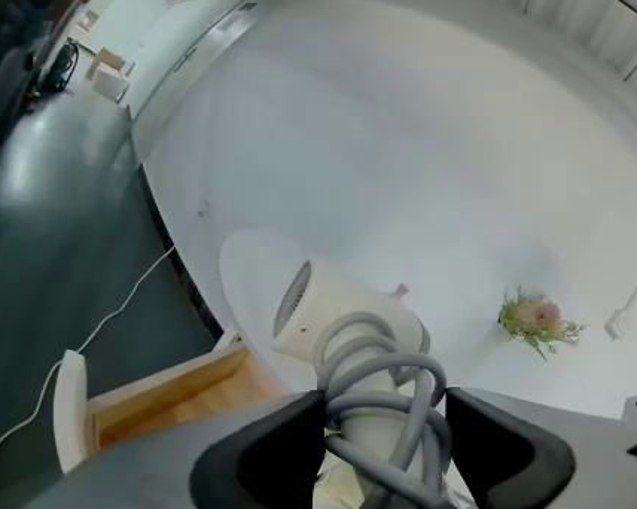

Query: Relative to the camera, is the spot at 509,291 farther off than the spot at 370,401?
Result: Yes.
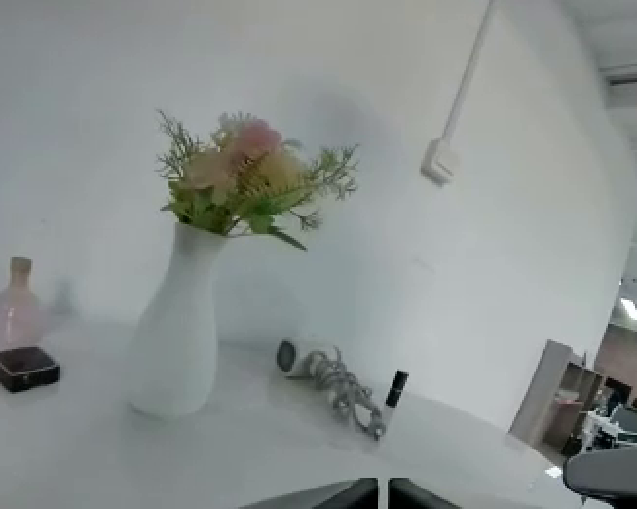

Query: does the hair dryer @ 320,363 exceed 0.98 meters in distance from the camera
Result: No.
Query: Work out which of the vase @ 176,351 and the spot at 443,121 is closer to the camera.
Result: The vase @ 176,351.
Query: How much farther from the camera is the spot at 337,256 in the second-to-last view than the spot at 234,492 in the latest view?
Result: 0.650 meters.
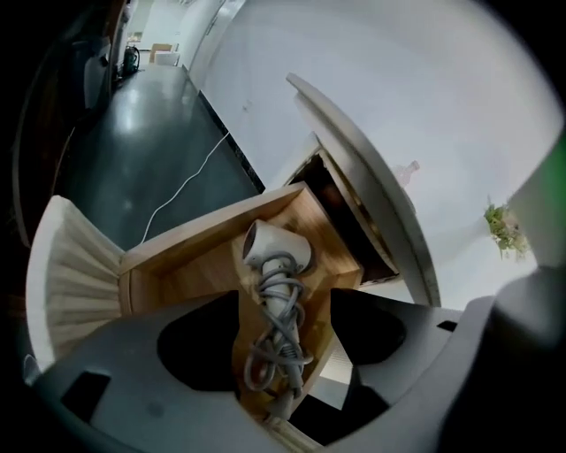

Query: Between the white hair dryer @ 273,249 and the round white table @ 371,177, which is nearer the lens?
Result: The round white table.
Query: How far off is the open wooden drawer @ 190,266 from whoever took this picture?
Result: 0.162 meters.
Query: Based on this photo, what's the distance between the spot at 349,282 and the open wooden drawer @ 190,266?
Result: 0.267 meters.
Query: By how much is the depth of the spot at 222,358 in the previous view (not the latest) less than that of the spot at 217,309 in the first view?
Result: 0.590 meters.
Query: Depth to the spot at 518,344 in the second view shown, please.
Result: 0.969 meters.
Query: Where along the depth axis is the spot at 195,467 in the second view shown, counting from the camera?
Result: 0.217 meters.
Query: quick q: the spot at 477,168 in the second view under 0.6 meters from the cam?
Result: No.
